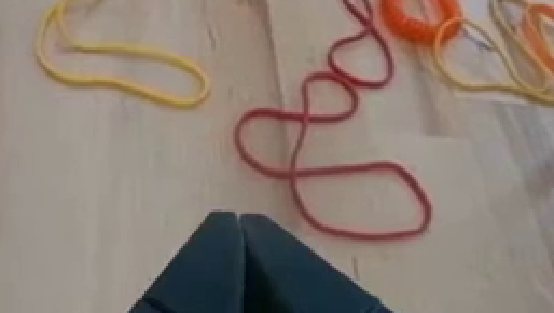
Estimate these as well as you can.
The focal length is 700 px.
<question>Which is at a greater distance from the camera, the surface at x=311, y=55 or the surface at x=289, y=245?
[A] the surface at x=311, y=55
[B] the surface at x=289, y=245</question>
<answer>A</answer>
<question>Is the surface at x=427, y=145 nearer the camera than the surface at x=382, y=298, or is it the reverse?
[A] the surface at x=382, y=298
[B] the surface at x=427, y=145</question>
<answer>A</answer>
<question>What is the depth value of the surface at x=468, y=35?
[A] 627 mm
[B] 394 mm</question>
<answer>B</answer>
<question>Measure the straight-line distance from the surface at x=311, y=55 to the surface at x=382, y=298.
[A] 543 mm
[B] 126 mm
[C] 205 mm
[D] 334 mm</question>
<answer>B</answer>
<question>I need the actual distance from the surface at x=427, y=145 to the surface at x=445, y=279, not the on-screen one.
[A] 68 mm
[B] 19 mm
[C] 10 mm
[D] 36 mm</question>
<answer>A</answer>
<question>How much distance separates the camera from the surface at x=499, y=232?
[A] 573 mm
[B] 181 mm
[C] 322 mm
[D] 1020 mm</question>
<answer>C</answer>
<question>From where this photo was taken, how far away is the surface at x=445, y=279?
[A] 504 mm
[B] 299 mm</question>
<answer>B</answer>
